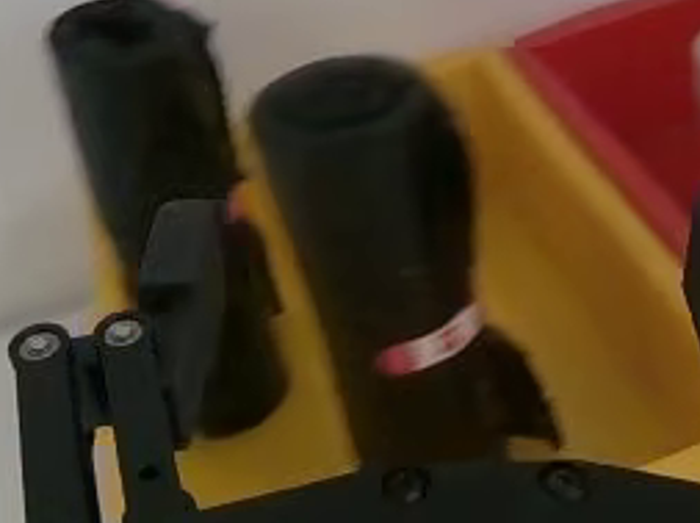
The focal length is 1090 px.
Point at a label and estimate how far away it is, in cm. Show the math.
Location: (460, 330)
Edge pixels: (382, 372), (482, 319)
Span in the image = sqrt((482 - 382)**2 + (372 - 319)**2) = 113 px
True span ~ 3.1 cm
Distance from the camera = focal length * true span / span in the image = 1090 * 3.1 / 113 = 29.9 cm
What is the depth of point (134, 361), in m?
0.15
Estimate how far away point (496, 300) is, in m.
0.42
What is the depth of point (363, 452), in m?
0.32
